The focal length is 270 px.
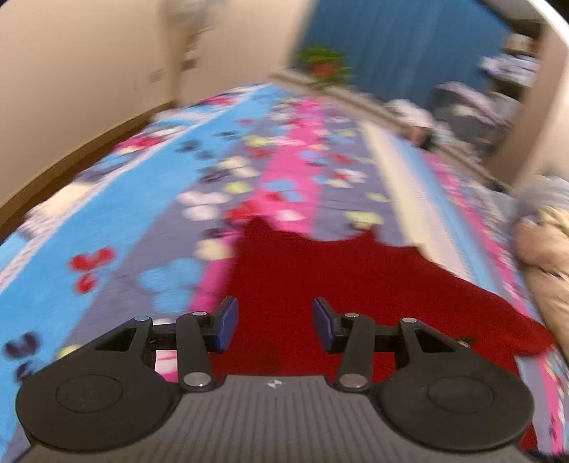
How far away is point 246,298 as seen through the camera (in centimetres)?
28.6

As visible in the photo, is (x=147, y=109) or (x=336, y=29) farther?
(x=336, y=29)

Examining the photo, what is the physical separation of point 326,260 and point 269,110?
684mm

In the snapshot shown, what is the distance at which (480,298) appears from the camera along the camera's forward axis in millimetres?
355

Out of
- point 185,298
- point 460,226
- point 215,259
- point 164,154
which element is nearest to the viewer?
point 185,298

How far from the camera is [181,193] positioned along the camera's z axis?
15.11 inches

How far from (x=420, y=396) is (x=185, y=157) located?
498 mm

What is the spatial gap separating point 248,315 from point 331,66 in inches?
78.58

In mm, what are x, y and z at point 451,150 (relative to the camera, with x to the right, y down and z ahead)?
(1351, -675, 1635)

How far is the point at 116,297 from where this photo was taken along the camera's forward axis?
0.755 ft

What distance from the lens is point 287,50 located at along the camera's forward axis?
157.5 centimetres

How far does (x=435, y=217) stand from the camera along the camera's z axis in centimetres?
64.3

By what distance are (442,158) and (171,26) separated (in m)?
2.164

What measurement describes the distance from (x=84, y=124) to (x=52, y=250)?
1.270m

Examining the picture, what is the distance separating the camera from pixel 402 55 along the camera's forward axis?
1758mm

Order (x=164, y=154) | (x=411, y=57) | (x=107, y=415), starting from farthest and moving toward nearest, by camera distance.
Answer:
(x=411, y=57), (x=164, y=154), (x=107, y=415)

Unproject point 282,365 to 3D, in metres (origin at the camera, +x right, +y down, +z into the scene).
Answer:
(0.006, 0.123, 0.237)

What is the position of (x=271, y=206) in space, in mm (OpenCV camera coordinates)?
(-9, -53, 435)

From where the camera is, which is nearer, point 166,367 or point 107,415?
point 107,415

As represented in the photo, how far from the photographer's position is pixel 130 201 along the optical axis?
1.097 feet

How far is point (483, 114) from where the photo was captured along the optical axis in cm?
142.1

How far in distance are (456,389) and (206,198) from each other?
0.395 m

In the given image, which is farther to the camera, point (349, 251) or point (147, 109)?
point (147, 109)
